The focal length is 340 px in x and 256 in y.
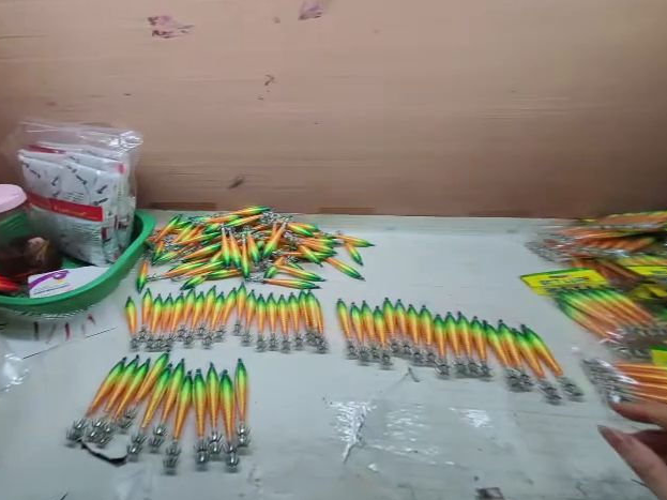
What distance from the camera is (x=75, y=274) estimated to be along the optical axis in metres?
0.444

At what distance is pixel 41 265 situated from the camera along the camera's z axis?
0.430m

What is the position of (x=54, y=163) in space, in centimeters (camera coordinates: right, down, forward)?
(-37.4, -15.3, 36.2)

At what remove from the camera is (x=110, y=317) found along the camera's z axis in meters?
0.418

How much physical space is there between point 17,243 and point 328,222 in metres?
0.516

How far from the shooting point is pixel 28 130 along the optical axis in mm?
371

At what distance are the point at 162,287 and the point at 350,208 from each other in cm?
35.9

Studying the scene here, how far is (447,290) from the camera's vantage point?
0.572 metres

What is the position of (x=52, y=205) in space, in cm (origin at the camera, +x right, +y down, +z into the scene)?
(-40.8, -8.2, 40.0)

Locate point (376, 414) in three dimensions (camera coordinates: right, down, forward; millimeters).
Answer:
(35, 216, 398)

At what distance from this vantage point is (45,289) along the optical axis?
40.5 centimetres

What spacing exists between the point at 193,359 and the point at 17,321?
0.263 metres

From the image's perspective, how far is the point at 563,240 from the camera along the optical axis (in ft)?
2.155

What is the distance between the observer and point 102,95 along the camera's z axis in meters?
0.361

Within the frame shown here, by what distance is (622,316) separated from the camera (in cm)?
55.3

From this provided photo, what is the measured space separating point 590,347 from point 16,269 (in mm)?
781
